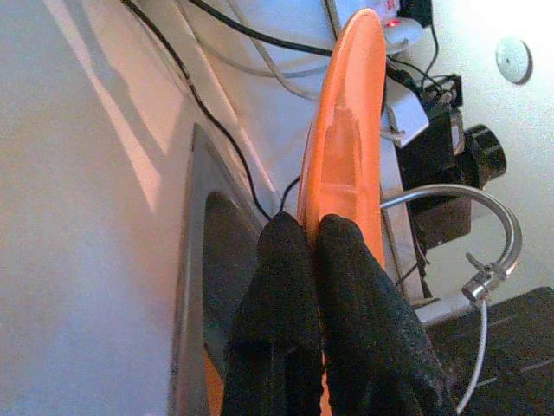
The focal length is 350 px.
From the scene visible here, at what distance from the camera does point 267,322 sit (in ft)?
0.204

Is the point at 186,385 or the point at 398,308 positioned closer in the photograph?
the point at 398,308

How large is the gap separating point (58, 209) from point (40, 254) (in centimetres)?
2.6

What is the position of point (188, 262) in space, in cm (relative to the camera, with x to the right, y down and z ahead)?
(-6.3, 3.7, 24.7)

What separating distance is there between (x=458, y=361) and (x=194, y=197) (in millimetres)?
597

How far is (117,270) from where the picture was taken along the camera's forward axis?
174 millimetres

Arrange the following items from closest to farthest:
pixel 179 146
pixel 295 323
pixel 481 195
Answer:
pixel 295 323
pixel 179 146
pixel 481 195

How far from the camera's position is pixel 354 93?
0.201m

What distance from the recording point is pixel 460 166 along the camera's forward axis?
2.425 ft

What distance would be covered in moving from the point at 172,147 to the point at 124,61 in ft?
0.259

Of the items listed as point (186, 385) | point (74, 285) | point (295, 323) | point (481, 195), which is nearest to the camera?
point (295, 323)

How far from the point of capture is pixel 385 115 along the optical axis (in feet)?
1.610

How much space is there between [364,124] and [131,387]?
0.617ft

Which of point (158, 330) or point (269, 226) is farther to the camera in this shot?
point (158, 330)

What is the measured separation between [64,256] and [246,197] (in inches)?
14.89

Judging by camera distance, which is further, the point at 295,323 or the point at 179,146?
the point at 179,146

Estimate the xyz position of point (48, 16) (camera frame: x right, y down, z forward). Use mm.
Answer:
(-135, -115, 205)

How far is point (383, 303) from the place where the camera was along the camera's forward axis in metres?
0.066

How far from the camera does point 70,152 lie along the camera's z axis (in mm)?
176

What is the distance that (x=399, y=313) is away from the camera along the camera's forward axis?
0.215 feet

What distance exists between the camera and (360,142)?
0.703ft

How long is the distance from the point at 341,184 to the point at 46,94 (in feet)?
0.527

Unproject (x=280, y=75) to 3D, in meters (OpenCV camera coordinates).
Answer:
(0.004, -0.167, 0.436)
